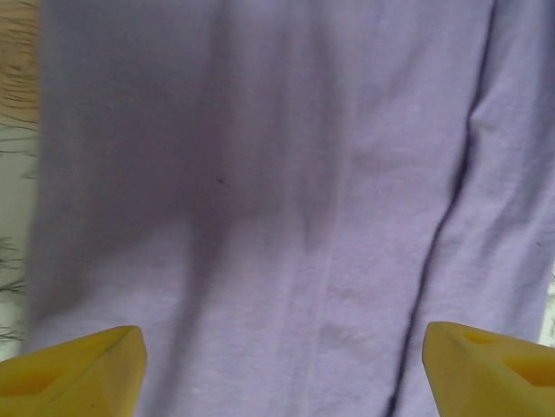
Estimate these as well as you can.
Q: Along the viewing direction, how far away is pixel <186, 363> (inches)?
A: 5.4 in
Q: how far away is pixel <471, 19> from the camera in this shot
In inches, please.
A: 7.3 in
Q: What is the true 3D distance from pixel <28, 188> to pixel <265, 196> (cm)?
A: 8.2 cm
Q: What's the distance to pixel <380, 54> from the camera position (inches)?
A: 6.4 in
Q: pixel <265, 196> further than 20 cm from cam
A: no
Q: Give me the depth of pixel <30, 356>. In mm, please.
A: 73 mm
